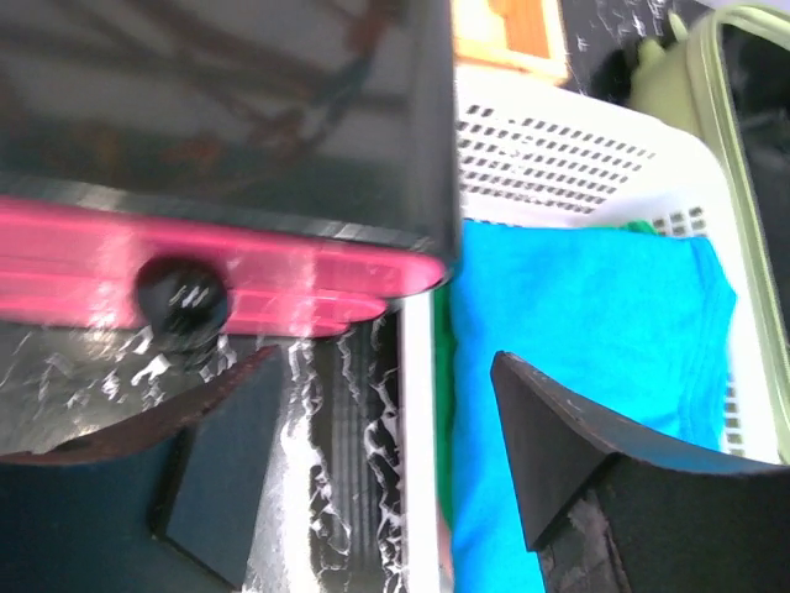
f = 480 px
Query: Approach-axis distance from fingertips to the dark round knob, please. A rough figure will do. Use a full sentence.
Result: The forward distance from the fingertips along the approach axis to the dark round knob is 11mm.
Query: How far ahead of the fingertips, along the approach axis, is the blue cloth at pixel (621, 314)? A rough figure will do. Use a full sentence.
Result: Counting only the direction the gripper points, the blue cloth is ahead of the jaw tips by 107mm.
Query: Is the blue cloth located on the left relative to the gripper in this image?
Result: no
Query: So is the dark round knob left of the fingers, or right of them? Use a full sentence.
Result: To reach the dark round knob, the hand has to go left.
